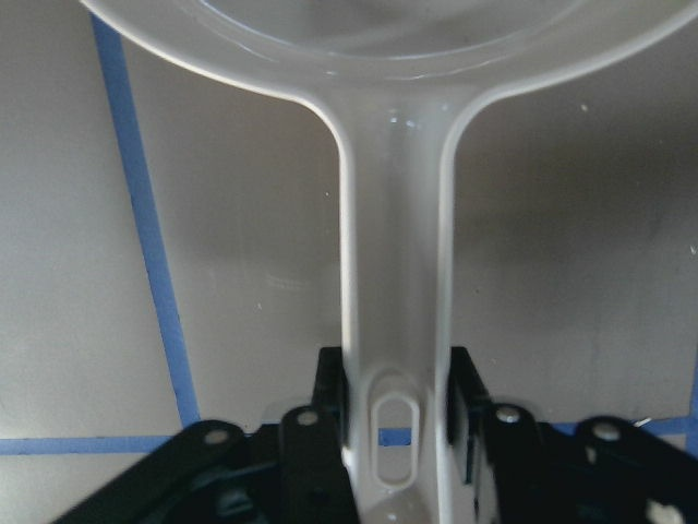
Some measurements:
Please tell me the depth of the point at <107, 332> as seen from the camera.
[A] 23.0 cm [B] 12.5 cm [C] 6.9 cm [D] 42.0 cm
[A]
What is the direct line distance between the point at <496, 122> and the point at <395, 388>?
[A] 10.6 cm [B] 1.0 cm [C] 2.2 cm [D] 4.9 cm
[A]
Any idea how far the point at <431, 489> is from the point at <135, 301>?
[A] 14.7 cm [B] 6.9 cm [C] 65.9 cm [D] 31.1 cm
[A]
Distance of the point at <418, 499> relative to the point at <215, 69>?
[A] 4.2 cm [B] 14.7 cm [C] 7.9 cm
[B]
What depth does the camera see the point at <431, 489> at?
[A] 7.7 cm [B] 3.7 cm [C] 33.6 cm [D] 16.0 cm
[D]
In this picture, how far from the camera is the point at <135, 301>?
[A] 45.7 cm [B] 22.4 cm [C] 93.2 cm
[B]
Along the viewing direction, how far away is the point at <418, 499>?
[A] 9.1 cm [B] 16.3 cm
[B]
